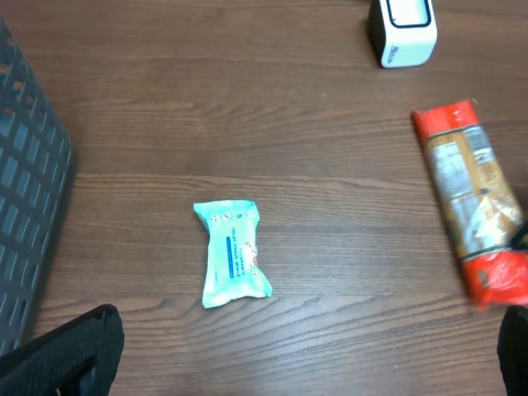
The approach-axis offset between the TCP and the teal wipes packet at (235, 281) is 0.247 metres.
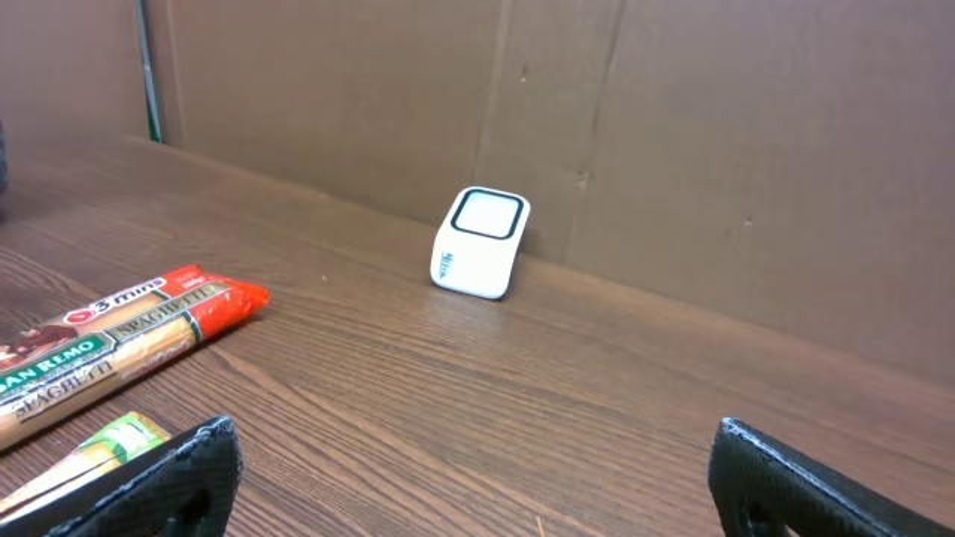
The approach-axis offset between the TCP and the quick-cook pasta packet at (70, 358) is 0.189 metres.
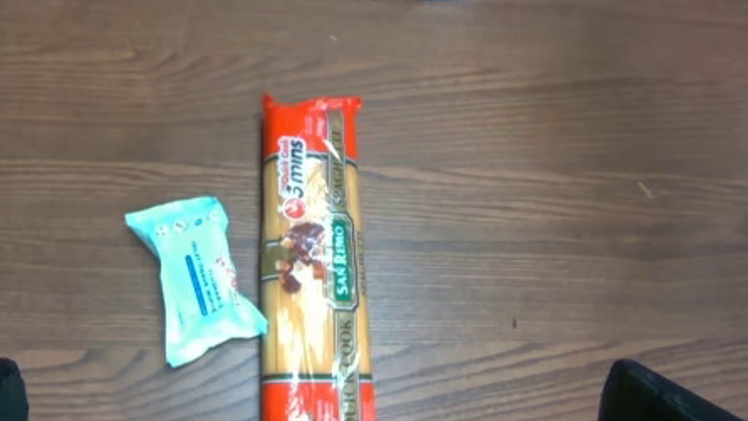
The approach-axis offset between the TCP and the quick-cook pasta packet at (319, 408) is 0.210 metres.
